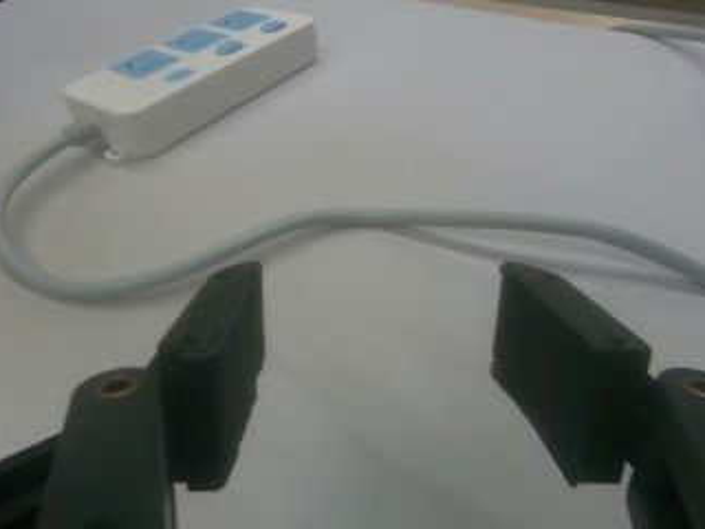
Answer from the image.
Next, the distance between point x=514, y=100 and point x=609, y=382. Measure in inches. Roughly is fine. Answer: approx 10in
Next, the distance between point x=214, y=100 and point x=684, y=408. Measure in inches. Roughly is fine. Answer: approx 11in
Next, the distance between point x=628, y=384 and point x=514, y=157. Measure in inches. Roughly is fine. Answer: approx 8in
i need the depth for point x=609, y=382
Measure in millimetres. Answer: I'd say 70mm.
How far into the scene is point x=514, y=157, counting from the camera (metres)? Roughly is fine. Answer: Looks like 0.25m.
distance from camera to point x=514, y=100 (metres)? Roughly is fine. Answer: Somewhere near 0.30m.
